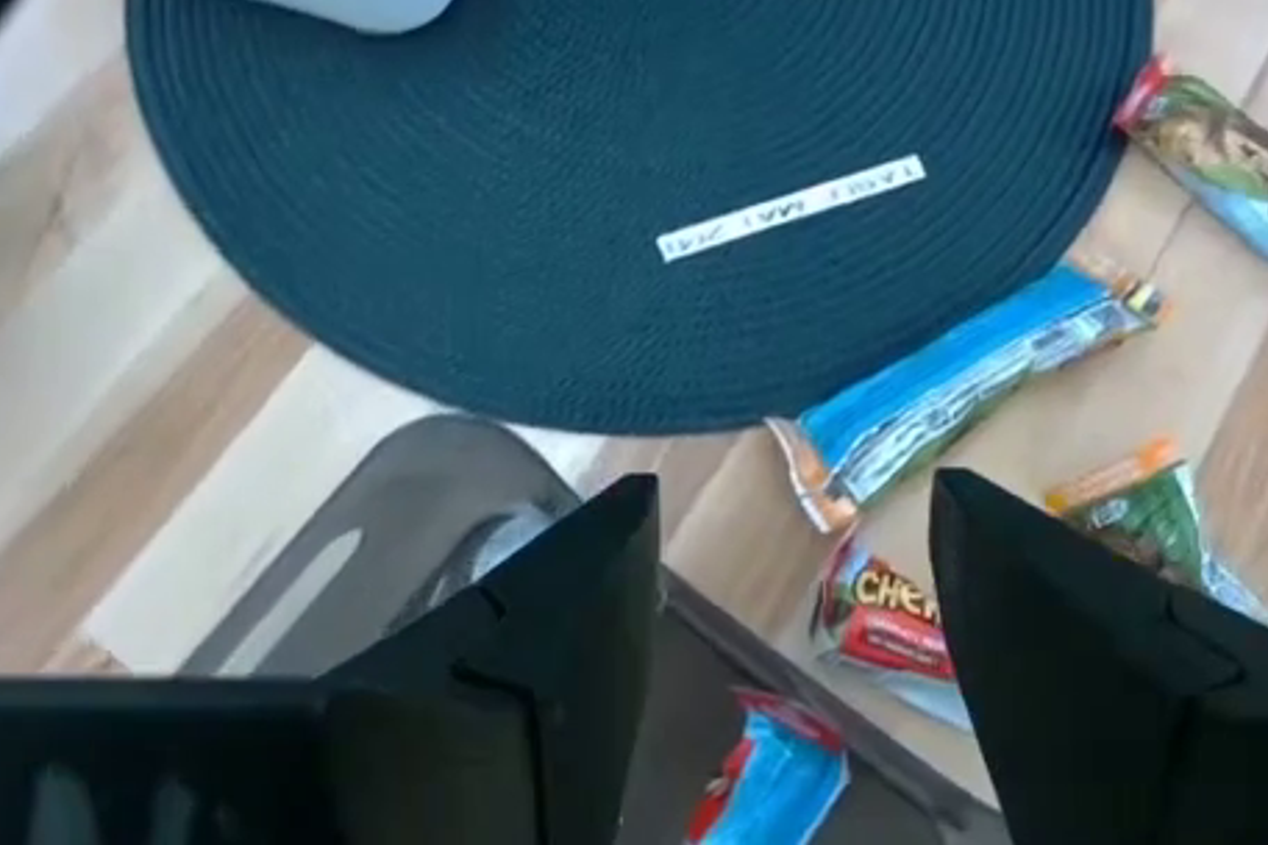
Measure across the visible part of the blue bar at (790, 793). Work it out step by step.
True size ~ 3.2 cm
Edges: (721, 767), (833, 809)
Size in the image = sqrt((833 - 721)**2 + (809 - 767)**2) = 120 px
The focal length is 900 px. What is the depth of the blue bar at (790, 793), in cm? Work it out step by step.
Depth = focal length * true size / size in the image = 900 * 3.2 / 120 = 24.0 cm
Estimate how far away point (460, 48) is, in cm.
32.5
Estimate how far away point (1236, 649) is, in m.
0.063
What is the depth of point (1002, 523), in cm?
8.9
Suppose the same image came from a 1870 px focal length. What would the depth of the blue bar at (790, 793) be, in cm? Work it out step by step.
Depth = focal length * true size / size in the image = 1870 * 3.2 / 120 = 49.9 cm
